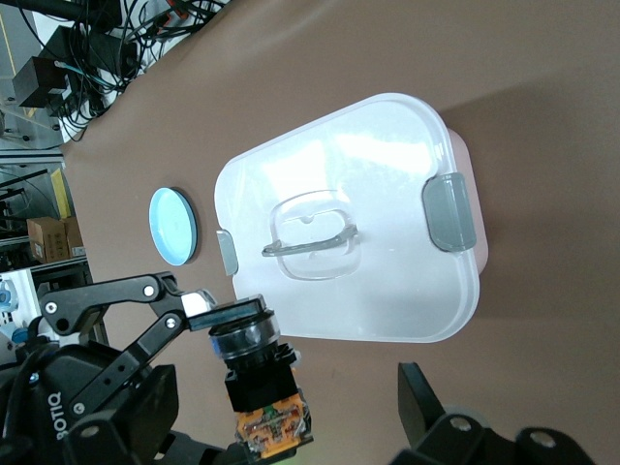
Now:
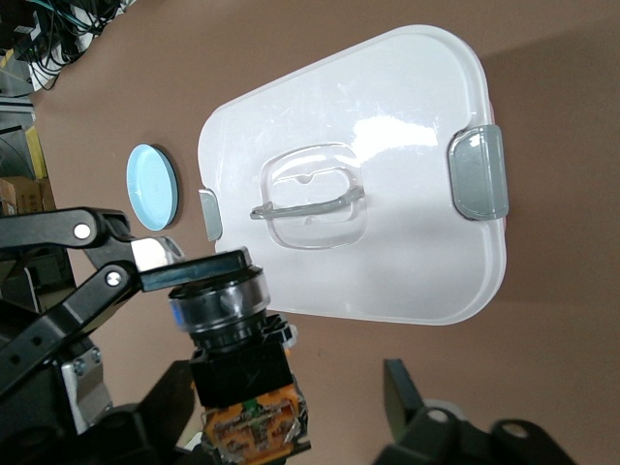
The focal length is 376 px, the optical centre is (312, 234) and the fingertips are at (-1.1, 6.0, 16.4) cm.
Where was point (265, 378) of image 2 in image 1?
[278, 389]
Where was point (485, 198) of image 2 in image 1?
[455, 233]
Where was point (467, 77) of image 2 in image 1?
[432, 135]
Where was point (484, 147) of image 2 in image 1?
[451, 191]
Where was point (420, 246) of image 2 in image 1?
[407, 274]
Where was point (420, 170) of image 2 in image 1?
[402, 210]
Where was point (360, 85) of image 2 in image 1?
[348, 142]
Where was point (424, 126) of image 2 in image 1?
[401, 175]
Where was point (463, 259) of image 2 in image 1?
[442, 284]
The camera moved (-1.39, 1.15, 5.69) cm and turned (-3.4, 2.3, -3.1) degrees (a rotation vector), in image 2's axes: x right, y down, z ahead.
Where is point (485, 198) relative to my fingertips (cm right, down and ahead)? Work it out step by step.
In image 1: (455, 233)
Lens distortion: small
With the camera's turn undone = (455, 233) rotated by (3.4, -2.3, 3.1) degrees = (439, 218)
Shift in x = 439 - 485 = -46 px
Pixels from centre = 439 - 312 = 127 px
Depth = (focal length * move right - pixels from centre * move ahead) / shift = (376 * (-1.39) - 127 * 5.69) / (-46) = (-522.64 - 722.63) / (-46) = -1245.27 / (-46) = 27.1 cm
Right of the camera = (x - centre x) * depth / focal length = (485 - 312) * 27.1 / 376 = 12.5 cm
Down from the camera = (y - centre y) * depth / focal length = (198 - 234) * 27.1 / 376 = -2.6 cm
Offset = (right, down, depth) - fingertips = (12.5, -2.6, 27.1) - (-1.1, 6.0, 16.4) = (13.6, -8.6, 10.7) cm
If I closed now, would that point be between the fingertips? no
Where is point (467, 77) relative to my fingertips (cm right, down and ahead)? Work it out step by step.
In image 1: (432, 135)
Lens distortion: small
With the camera's turn undone = (432, 135) rotated by (3.4, -2.3, 3.1) degrees = (423, 118)
Shift in x = 423 - 467 = -44 px
Pixels from centre = 423 - 312 = 111 px
Depth = (focal length * move right - pixels from centre * move ahead) / shift = (376 * (-1.39) - 111 * 5.69) / (-44) = (-522.64 - 631.59) / (-44) = -1154.23 / (-44) = 26.2 cm
Right of the camera = (x - centre x) * depth / focal length = (467 - 312) * 26.2 / 376 = 10.8 cm
Down from the camera = (y - centre y) * depth / focal length = (77 - 234) * 26.2 / 376 = -10.9 cm
Offset = (right, down, depth) - fingertips = (10.8, -10.9, 26.2) - (-1.1, 6.0, 16.4) = (11.9, -16.9, 9.8) cm
If I closed now, would that point be between the fingertips? no
